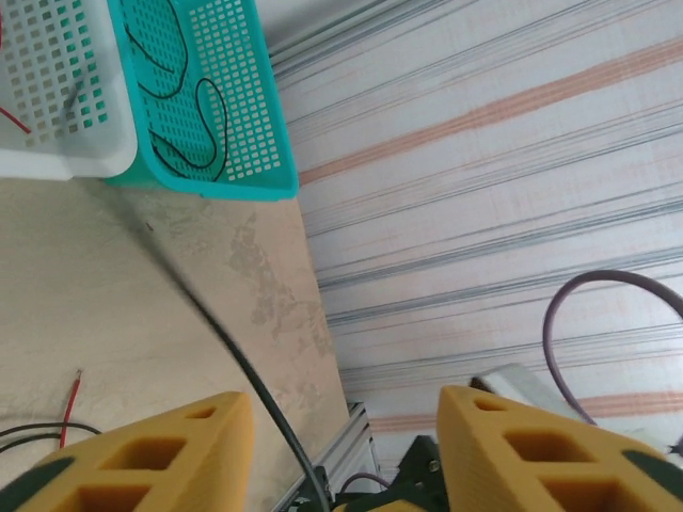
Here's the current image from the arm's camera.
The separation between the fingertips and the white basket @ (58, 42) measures 0.385 m.
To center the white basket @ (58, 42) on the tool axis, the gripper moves 0.227 m left and 0.079 m up.
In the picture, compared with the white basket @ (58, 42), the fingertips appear lower.
